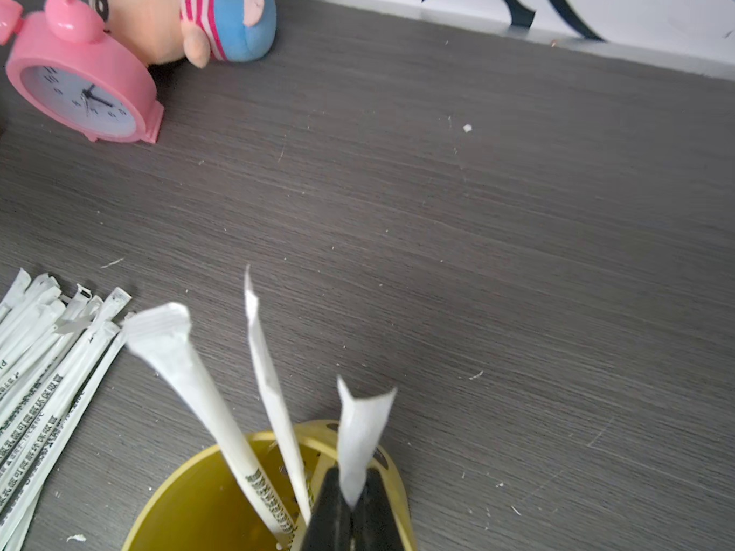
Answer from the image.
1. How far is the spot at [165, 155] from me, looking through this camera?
Estimated at 36.3 cm.
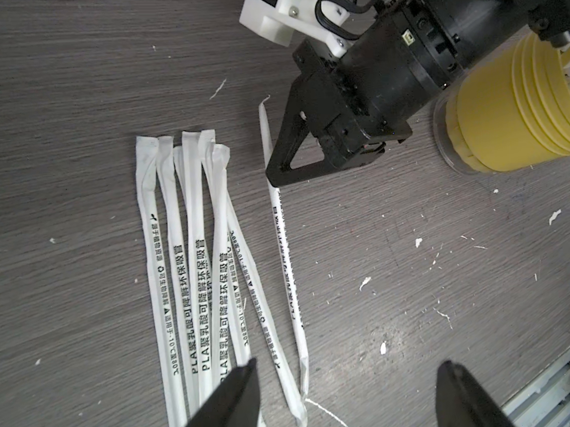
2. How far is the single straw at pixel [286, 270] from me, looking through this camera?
Estimated at 29.9 cm.
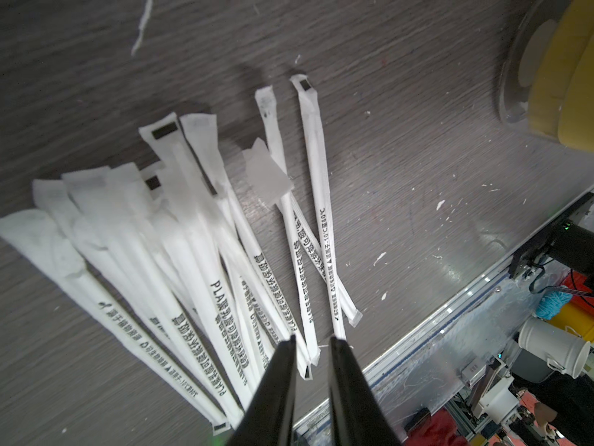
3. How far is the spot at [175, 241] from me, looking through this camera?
Estimated at 12.1 cm.
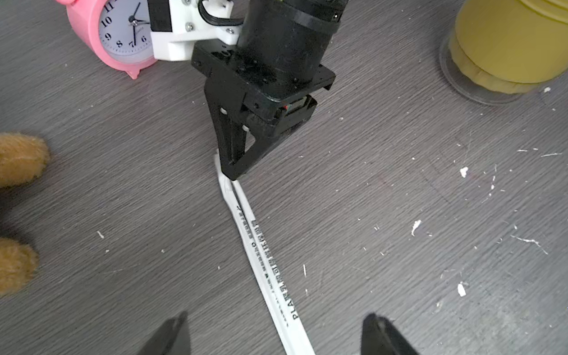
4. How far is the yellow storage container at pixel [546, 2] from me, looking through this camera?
Estimated at 22.5 cm.
